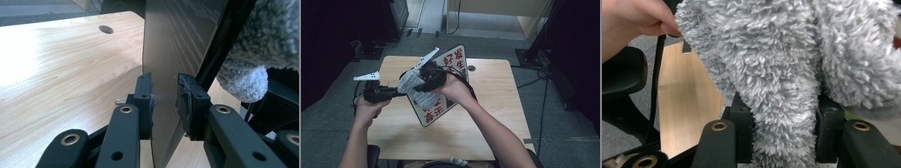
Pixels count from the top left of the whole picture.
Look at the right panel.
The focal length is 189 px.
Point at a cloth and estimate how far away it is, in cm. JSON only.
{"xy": [784, 38], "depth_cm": 7.0}
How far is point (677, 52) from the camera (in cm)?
43.2
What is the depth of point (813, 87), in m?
0.080
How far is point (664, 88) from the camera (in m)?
0.394
